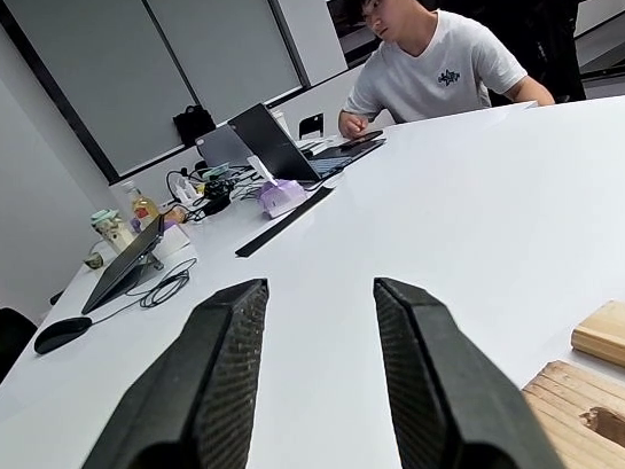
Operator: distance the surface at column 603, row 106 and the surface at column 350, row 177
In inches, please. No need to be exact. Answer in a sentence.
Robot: distance from the surface at column 603, row 106 to the surface at column 350, row 177 is roughly 18 inches
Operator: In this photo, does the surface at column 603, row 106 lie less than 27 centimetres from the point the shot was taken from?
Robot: no
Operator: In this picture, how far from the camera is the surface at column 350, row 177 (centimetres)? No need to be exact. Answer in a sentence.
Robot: In this image, the depth of the surface at column 350, row 177 is roughly 82 centimetres.
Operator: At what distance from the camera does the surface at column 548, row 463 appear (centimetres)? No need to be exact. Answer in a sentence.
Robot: The depth of the surface at column 548, row 463 is 4 centimetres.
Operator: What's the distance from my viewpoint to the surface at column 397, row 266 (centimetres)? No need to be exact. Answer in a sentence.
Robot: The camera sees the surface at column 397, row 266 at a depth of 41 centimetres.
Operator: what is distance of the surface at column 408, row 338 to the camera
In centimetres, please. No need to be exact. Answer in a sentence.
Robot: The surface at column 408, row 338 sits 7 centimetres from the camera.
